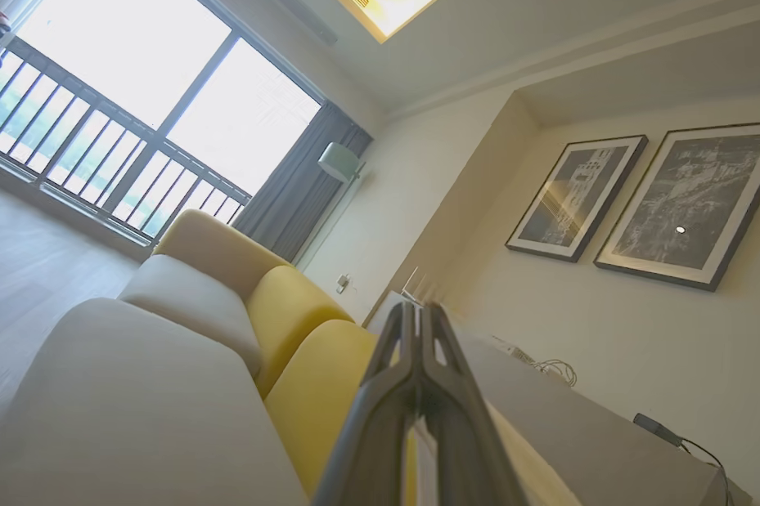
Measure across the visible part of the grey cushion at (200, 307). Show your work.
Physical size ≈ 61.1 cm
Endpoints: (136, 271), (257, 340)
Size in pixels = √((257 − 136)² + (340 − 271)²) = 139 px
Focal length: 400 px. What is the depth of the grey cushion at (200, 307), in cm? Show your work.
Distance from the camera = focal length × physical size ÷ size in pixels = 400 × 61.1 ÷ 139 = 175.8 cm
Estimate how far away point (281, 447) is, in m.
0.992
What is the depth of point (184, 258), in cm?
229.3
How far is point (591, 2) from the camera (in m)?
1.636
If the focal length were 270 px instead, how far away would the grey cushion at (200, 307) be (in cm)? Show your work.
Distance from the camera = focal length × physical size ÷ size in pixels = 270 × 61.1 ÷ 139 = 118.7 cm
